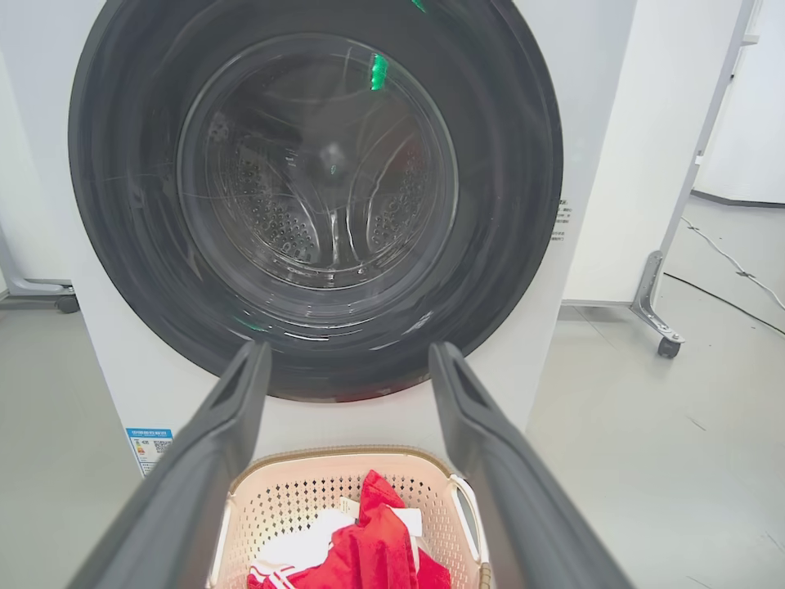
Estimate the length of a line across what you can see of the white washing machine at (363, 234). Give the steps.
Real size ≈ 55.7 cm
Edge pixels: (61, 234), (576, 234)
Size in the image = 576 − 61 = 515 px
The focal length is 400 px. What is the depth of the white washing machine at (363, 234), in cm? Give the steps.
Distance from the camera = focal length × real size ÷ size in the image = 400 × 55.7 ÷ 515 = 43.3 cm
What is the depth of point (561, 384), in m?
0.870
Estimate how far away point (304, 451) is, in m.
0.505
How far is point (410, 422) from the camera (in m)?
0.540
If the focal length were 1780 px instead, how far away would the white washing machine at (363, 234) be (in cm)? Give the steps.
Distance from the camera = focal length × real size ÷ size in the image = 1780 × 55.7 ÷ 515 = 192.5 cm
